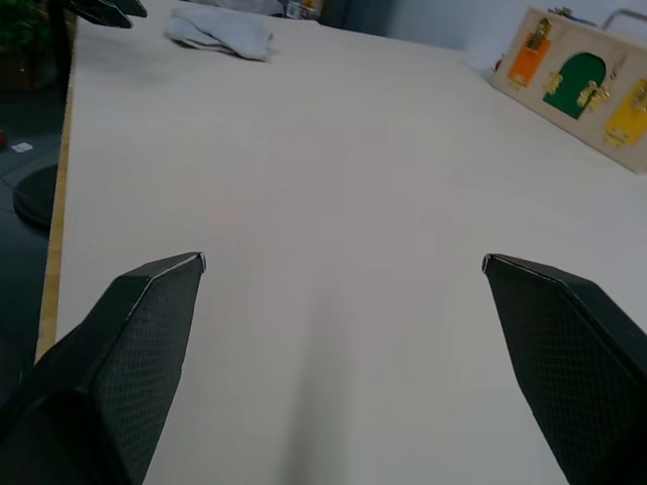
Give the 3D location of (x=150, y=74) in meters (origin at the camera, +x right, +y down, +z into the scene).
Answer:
(-0.169, -0.159, 0.382)

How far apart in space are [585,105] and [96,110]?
24.39 inches

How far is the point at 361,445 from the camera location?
152 millimetres

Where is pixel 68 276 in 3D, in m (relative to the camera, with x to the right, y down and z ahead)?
(-0.118, 0.018, 0.181)

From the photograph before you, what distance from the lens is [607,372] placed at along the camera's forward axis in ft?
0.197

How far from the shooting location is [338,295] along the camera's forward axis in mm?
210

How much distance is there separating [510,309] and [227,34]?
1.720 feet

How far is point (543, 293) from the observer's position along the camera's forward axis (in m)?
0.077

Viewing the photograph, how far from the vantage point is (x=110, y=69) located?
0.368m

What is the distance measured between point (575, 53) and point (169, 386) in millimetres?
706

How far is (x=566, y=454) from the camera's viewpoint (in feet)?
0.224

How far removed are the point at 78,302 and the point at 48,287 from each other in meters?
0.013

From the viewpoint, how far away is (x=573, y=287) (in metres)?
0.071

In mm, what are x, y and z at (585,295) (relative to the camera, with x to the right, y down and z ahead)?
(46, 10, 69)

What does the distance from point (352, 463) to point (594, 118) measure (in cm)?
61.0

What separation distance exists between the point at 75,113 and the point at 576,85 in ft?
2.092

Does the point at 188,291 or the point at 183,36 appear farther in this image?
the point at 183,36

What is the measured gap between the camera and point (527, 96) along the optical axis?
648mm

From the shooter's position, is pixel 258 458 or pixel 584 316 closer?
pixel 584 316

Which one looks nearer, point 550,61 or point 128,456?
point 128,456

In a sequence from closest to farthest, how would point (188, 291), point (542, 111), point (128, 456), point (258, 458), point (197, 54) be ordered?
point (128, 456) → point (188, 291) → point (258, 458) → point (197, 54) → point (542, 111)

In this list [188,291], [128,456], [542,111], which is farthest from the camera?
[542,111]

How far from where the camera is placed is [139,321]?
6.6cm
